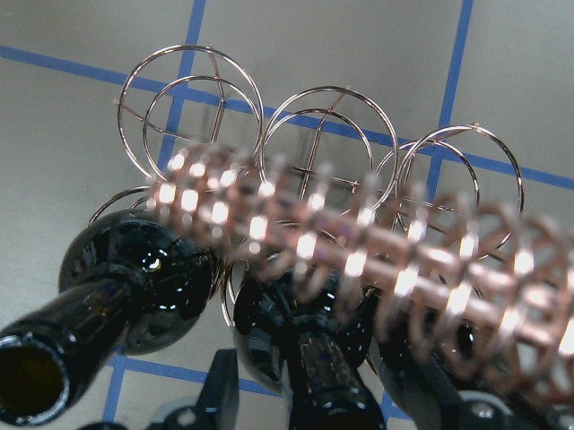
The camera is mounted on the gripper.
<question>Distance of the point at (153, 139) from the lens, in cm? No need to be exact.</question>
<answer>I'd say 36 cm.</answer>
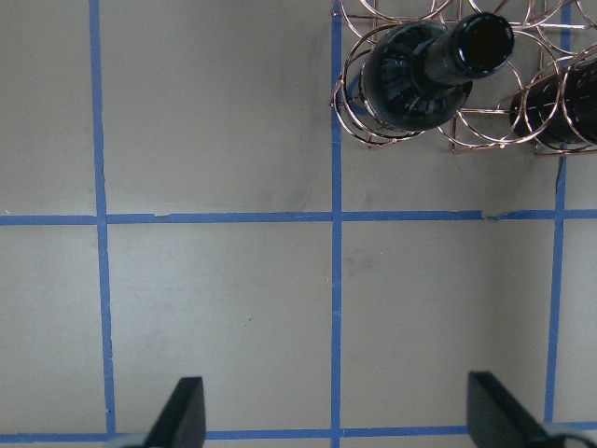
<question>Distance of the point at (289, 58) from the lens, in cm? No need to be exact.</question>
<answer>I'd say 44 cm.</answer>
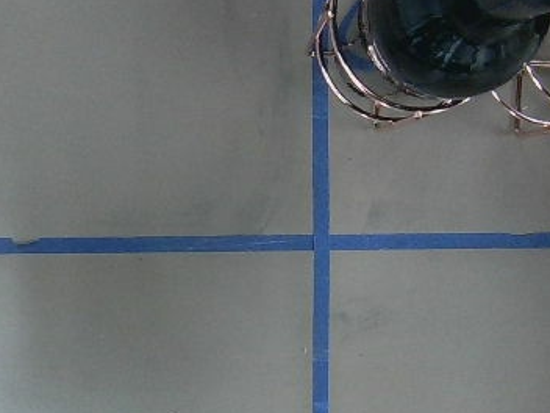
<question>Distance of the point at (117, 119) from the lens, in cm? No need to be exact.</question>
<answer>I'd say 44 cm.</answer>
